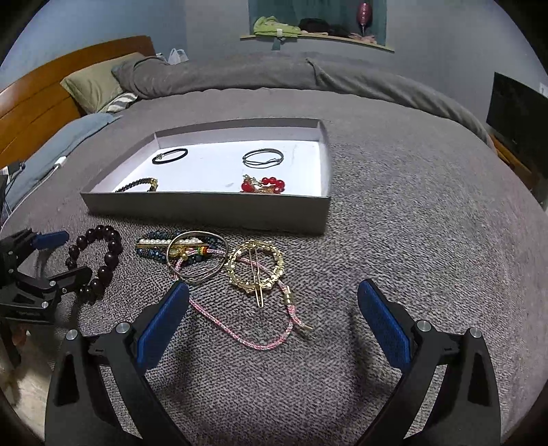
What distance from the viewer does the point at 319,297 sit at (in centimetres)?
12.7

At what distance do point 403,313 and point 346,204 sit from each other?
0.417 ft

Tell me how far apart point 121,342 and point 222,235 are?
119 mm

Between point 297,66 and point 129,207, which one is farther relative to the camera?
point 297,66

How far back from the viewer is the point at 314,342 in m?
0.11

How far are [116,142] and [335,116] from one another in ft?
1.79

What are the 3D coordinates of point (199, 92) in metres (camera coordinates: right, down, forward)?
(-0.288, -0.533, 0.698)

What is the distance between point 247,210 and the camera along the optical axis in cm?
15.4

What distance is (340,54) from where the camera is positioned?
155.1cm

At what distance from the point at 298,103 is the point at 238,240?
462 mm

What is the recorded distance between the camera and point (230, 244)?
160 millimetres

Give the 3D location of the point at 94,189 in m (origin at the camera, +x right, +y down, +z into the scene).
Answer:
(-0.240, -0.047, 0.208)

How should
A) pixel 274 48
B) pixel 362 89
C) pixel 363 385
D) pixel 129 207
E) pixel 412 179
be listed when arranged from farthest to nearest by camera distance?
pixel 274 48
pixel 362 89
pixel 412 179
pixel 129 207
pixel 363 385

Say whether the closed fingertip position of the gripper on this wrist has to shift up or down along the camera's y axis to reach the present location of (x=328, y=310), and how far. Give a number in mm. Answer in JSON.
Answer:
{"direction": "down", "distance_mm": 18}

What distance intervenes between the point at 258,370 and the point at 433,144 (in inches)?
18.44

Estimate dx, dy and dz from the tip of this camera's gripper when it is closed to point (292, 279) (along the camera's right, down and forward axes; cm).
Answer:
(1.3, -0.1, 0.6)

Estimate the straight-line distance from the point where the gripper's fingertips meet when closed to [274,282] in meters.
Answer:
0.005

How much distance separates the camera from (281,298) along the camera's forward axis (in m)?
0.13

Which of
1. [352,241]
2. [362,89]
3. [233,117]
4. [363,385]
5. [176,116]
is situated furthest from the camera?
[362,89]

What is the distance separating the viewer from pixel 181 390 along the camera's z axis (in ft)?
0.31

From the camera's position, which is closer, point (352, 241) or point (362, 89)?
point (352, 241)

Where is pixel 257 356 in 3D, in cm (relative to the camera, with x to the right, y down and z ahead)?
(-0.8, 8.1, 11.2)

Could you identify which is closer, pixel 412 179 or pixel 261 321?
pixel 261 321

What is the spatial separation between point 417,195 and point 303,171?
13.4cm

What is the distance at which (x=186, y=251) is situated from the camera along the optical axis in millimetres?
152

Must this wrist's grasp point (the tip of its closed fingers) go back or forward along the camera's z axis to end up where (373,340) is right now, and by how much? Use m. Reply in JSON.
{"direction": "back", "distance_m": 0.020}

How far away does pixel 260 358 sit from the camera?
11.1 centimetres
